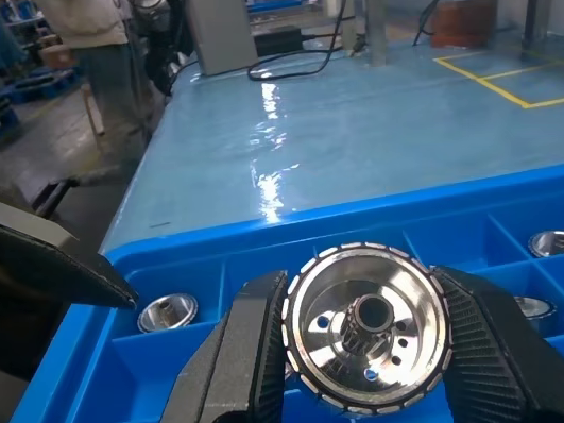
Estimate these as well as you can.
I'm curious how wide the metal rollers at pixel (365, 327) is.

roughly 1.3 in

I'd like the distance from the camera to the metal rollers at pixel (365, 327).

roughly 3.1 in

